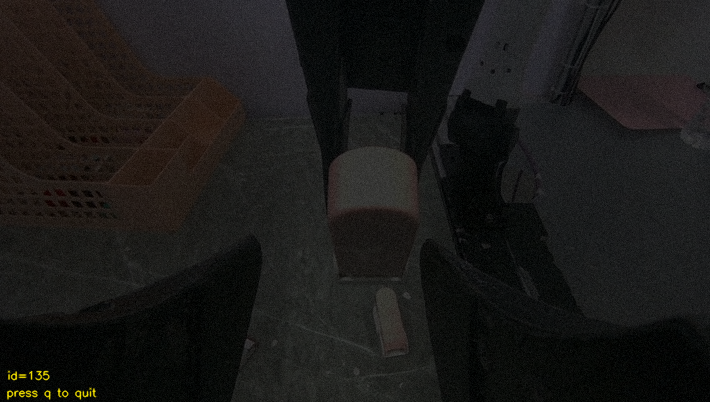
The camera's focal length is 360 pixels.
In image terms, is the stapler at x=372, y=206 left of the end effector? no
